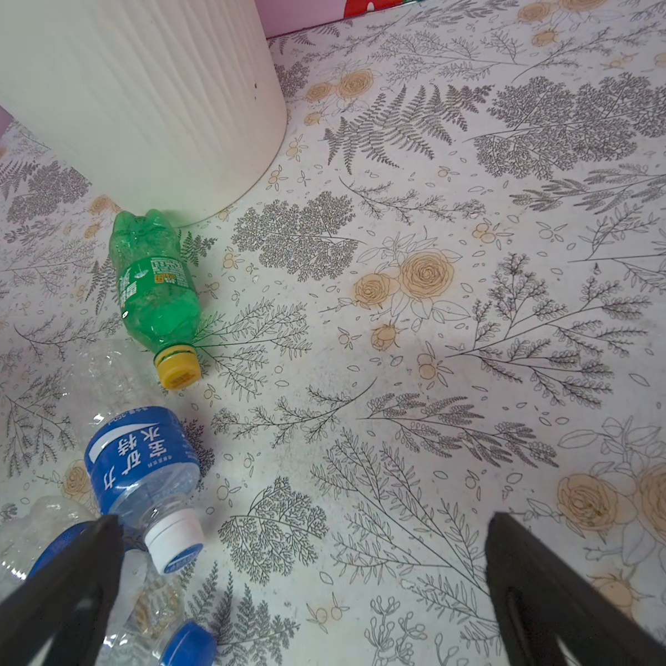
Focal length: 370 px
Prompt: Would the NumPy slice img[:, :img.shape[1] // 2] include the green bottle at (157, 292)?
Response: yes

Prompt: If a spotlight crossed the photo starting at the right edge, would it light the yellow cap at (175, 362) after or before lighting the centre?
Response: after

